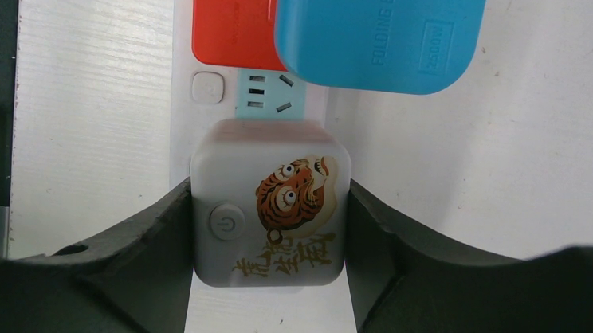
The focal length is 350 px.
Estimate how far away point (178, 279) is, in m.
0.112
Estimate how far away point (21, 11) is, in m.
0.183
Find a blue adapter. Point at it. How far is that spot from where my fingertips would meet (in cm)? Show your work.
Where the fingertips would meet: at (270, 186), depth: about 14.9 cm
Blue adapter: at (342, 22), depth: about 10.2 cm
Ahead = object depth - fingertip depth = 10.2 - 14.9 = -4.7 cm
Right of the fingertips: about 2.2 cm
Down from the fingertips: about -5.4 cm
Total distance = sqrt(ahead^2 + right^2 + down^2) = sqrt((-4.7)^2 + 2.2^2 + (-5.4)^2) = 7.5 cm
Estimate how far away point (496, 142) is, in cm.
20.8
